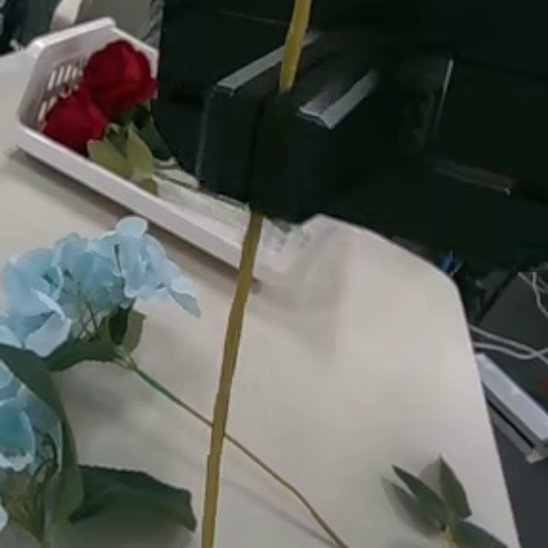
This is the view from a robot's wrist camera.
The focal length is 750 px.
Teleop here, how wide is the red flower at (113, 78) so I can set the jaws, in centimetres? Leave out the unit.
8.2
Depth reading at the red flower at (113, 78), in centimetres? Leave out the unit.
85.2
